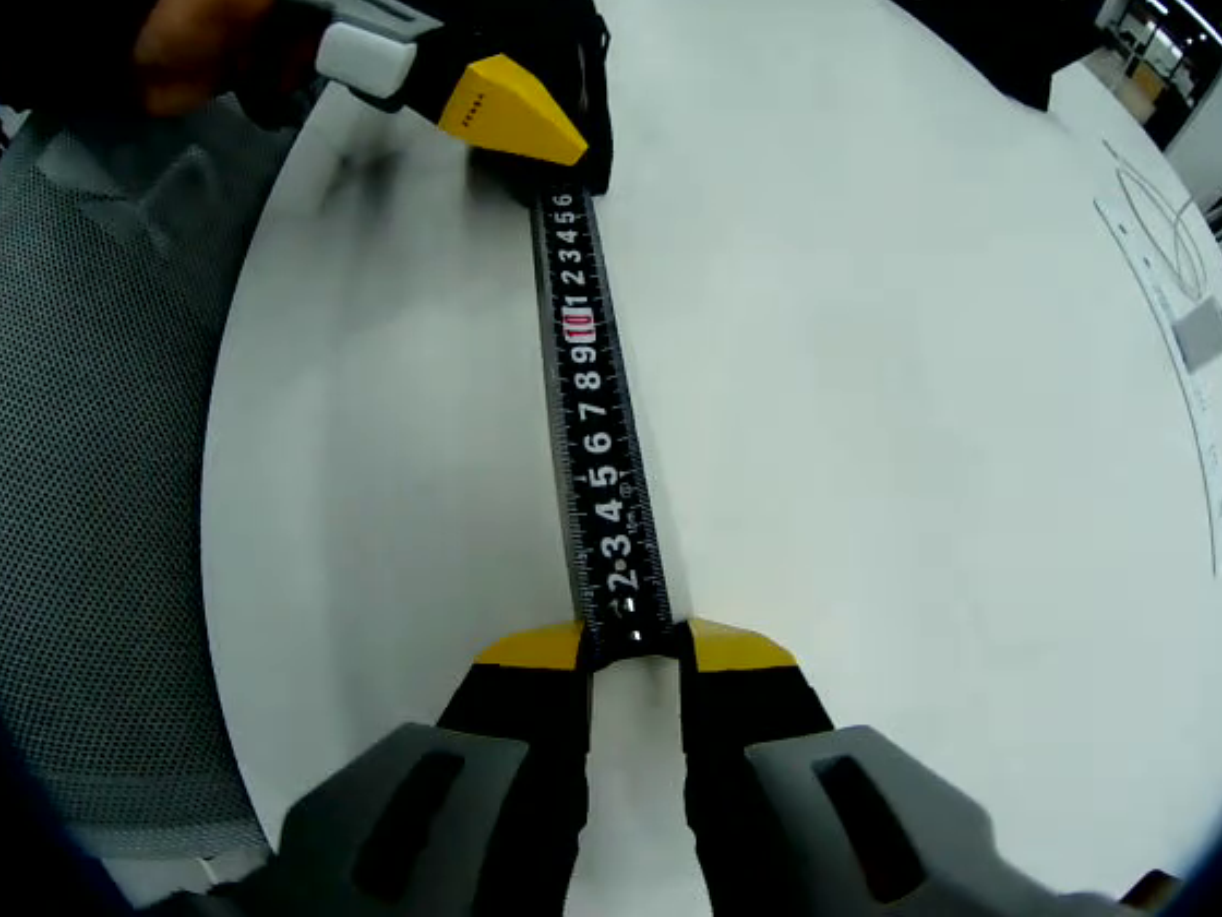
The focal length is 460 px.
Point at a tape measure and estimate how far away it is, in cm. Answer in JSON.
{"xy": [607, 511], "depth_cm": 12.2}
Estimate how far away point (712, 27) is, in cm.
23.4
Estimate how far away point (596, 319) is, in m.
0.14
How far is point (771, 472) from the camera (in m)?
0.14
